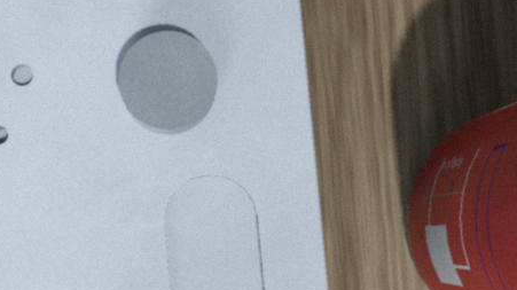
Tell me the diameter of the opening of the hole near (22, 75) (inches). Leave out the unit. 0.2
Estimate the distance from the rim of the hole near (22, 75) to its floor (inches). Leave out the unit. 0.2
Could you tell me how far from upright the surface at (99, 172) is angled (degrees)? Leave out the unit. 90
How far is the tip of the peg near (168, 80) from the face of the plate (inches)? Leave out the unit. 0.5
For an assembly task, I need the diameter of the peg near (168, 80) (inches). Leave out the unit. 1.0
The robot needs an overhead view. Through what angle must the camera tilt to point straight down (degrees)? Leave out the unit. 7
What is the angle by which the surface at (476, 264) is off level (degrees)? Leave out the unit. 90
